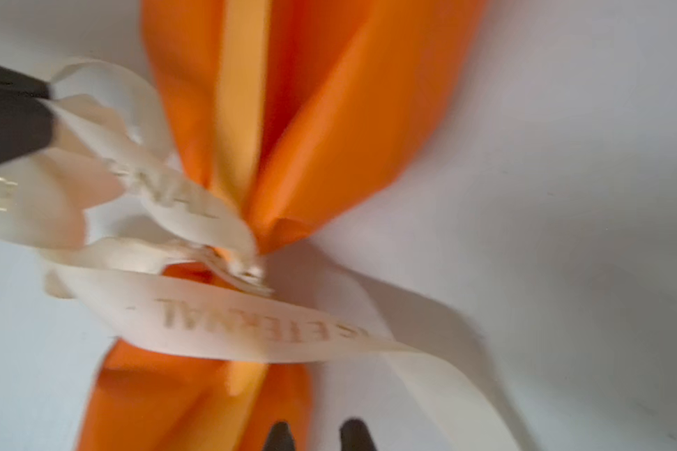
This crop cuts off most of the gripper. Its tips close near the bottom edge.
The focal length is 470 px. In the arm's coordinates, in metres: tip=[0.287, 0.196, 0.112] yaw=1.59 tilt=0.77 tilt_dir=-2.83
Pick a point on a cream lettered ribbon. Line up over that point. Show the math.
Cream lettered ribbon: at (178, 323)
Spot straight below the gripper: (378, 378)
Offset right in the image: about -0.055 m
Offset up in the image: about 0.022 m
Image right, in the arm's axes = (cos(yaw), sin(yaw)) = (cos(1.59), sin(1.59)) = (-0.019, 1.000)
Image up, in the arm's axes = (-sin(yaw), cos(yaw)) = (-1.000, -0.019)
Move = offset right * image right + offset up * image up = -0.055 * (-0.019, 1.000) + 0.022 * (-1.000, -0.019) = (-0.021, -0.055) m
Target = tip + move = (0.287, 0.196) + (-0.021, -0.055) = (0.266, 0.141) m
Length of the move = sqrt((-0.021)^2 + (-0.055)^2) = 0.059 m
Lined up before the move (within 0.02 m)? 0.059 >= 0.02, so no
